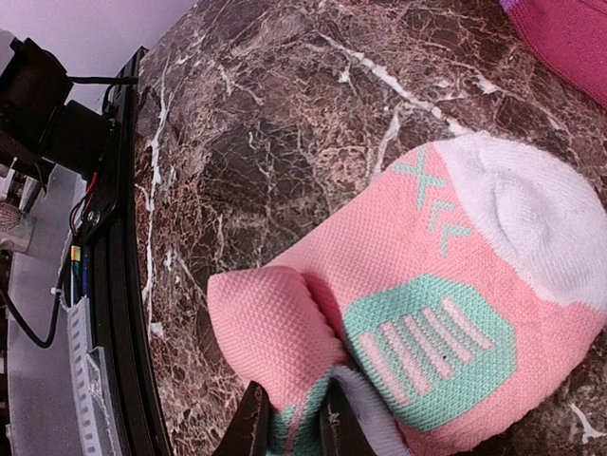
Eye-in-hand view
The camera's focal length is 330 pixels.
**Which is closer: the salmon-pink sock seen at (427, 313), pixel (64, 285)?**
The salmon-pink sock seen at (427, 313), it seems.

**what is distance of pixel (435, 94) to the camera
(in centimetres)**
About 12.1 cm.

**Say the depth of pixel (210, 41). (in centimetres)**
About 25.6 cm from the camera.

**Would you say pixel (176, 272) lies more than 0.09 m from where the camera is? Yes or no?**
yes

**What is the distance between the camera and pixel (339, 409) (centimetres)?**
Around 6.5 cm.

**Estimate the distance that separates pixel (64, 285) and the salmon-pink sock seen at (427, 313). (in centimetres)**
It comes to 32.6 cm.

